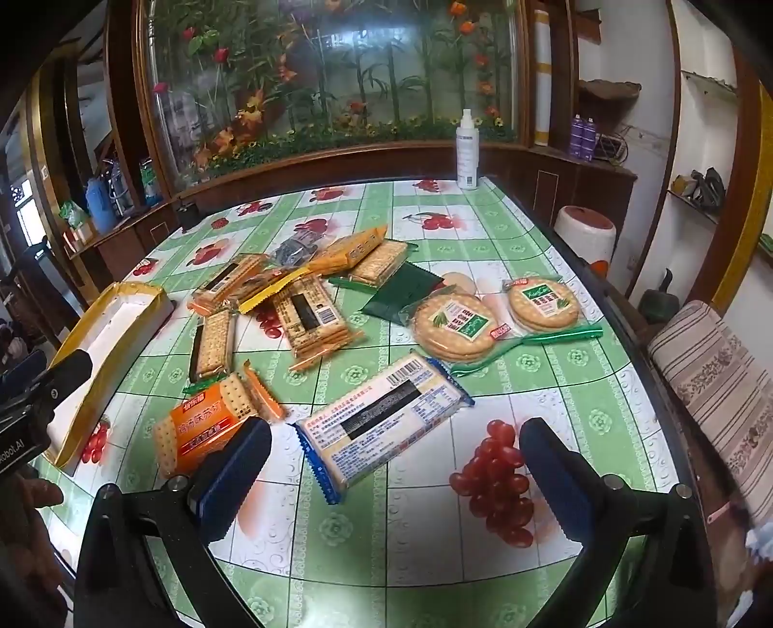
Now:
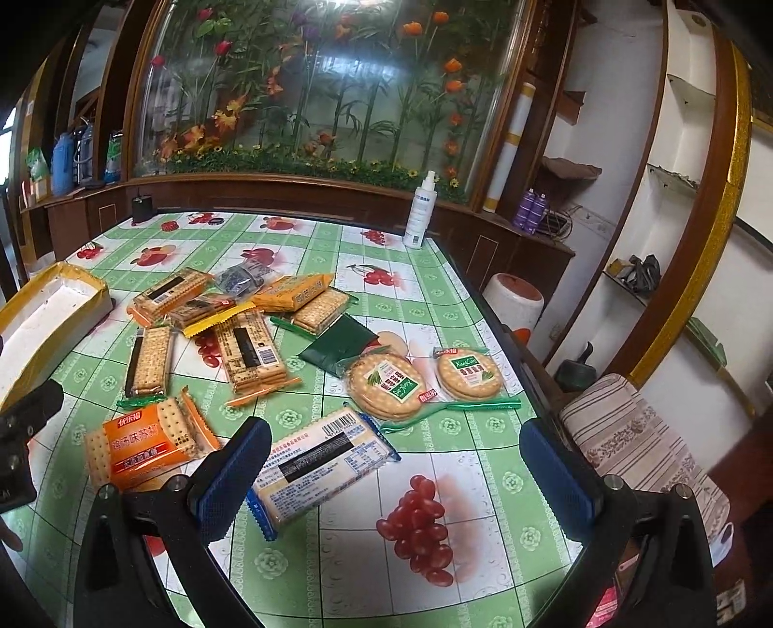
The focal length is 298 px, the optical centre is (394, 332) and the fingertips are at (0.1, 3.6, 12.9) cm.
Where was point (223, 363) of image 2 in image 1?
[284, 332]
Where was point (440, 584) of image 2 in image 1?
[519, 545]
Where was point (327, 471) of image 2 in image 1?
[393, 424]
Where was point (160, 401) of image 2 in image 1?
[222, 379]
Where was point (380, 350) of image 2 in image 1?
[445, 291]
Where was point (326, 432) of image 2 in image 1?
[391, 382]
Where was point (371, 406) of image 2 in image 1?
[439, 349]
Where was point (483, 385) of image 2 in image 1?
[559, 314]
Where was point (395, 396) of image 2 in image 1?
[464, 335]
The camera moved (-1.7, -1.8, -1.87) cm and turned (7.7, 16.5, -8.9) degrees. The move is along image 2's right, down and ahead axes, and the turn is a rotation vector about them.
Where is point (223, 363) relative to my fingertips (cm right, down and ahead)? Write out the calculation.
In image 1: (284, 332)
Lens distortion: too large to triangulate
Depth by eye ~ 24.0 cm
Right of the camera ~ -15.6 cm
Down from the camera ~ 2.9 cm
From the fingertips = (right, down, depth) - fingertips = (-15.6, 2.9, 24.0) - (0.1, 3.6, 12.9) = (-15.7, -0.7, 11.1) cm
If I closed now, would that point be between the fingertips? no
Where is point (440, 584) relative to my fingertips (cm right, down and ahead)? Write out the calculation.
In image 1: (519, 545)
Lens distortion: too large to triangulate
Depth by eye ~ 14.8 cm
Right of the camera ~ 3.2 cm
Down from the camera ~ 17.4 cm
From the fingertips = (right, down, depth) - fingertips = (3.2, 17.4, 14.8) - (0.1, 3.6, 12.9) = (3.1, 13.8, 1.9) cm
If I closed now, would that point be between the fingertips? no
